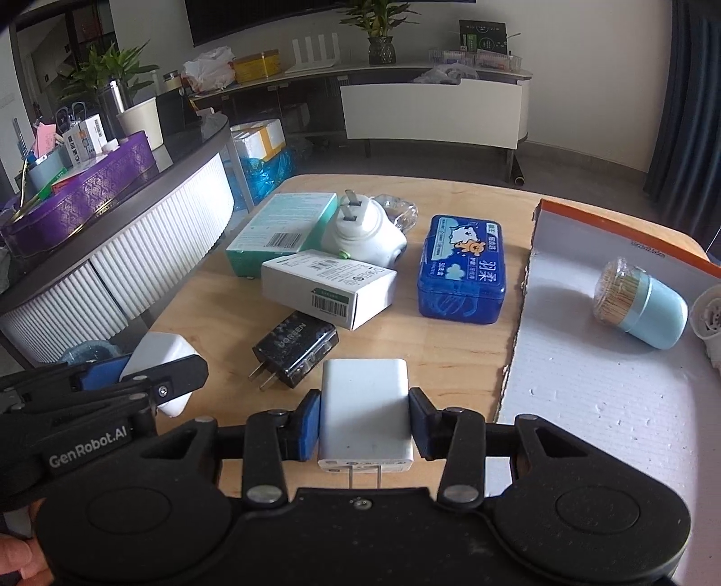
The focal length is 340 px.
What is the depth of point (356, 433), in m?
0.12
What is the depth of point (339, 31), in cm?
106.2
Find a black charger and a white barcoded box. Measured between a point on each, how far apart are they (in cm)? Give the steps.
Black charger: pixel (294, 354), depth ~ 19.4 cm
White barcoded box: pixel (329, 289), depth ~ 19.4 cm
Difference across the image ~ 4.3 cm
Depth difference = 19.4 - 19.4 = 0.0 cm
Distance = sqrt(difference across the image**2 + depth difference**2) = sqrt(4.3**2 + 0.0**2) = 4.3 cm
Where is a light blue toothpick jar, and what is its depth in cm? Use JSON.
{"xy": [641, 302], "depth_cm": 16.4}
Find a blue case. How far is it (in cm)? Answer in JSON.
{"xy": [461, 276], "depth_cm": 20.8}
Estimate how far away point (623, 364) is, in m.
0.18
